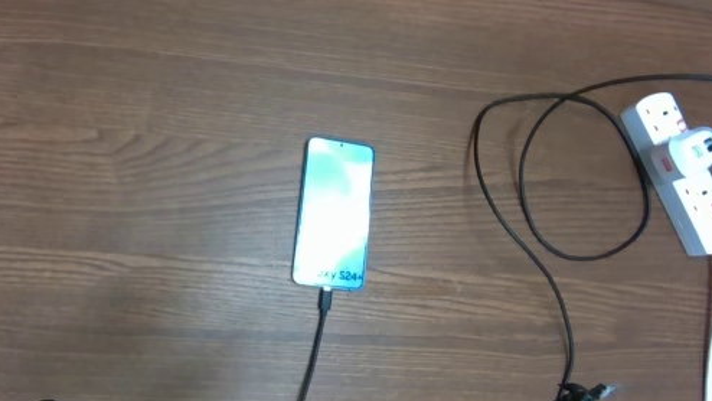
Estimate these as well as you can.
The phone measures 3.0 inches across.
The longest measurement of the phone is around 6.1 inches.
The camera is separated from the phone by 19.3 inches.
